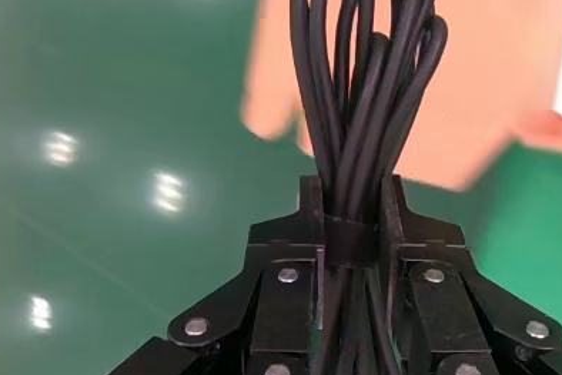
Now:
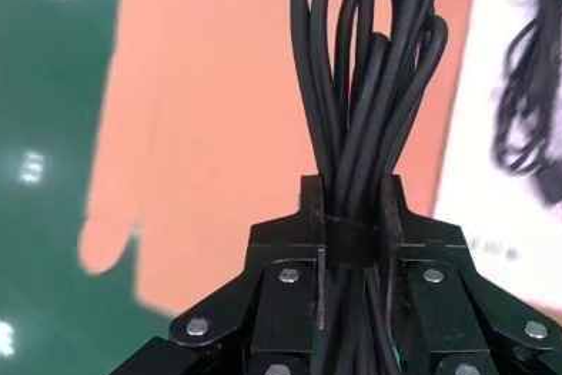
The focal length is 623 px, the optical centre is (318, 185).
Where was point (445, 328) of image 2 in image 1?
on the gripper
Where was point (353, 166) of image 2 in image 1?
on the gripper
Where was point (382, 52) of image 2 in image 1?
on the gripper
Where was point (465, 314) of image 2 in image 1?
on the gripper
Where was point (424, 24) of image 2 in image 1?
on the gripper
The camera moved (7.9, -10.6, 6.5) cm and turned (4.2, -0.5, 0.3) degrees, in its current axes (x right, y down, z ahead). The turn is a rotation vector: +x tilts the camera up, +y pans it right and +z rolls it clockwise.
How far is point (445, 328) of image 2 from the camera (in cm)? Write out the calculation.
Same point in image 1: it moves with the camera, so can't triangulate
Estimated depth ~ 10.4 cm
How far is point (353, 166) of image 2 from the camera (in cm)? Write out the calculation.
Same point in image 1: it moves with the camera, so can't triangulate
Estimated depth ~ 15.4 cm
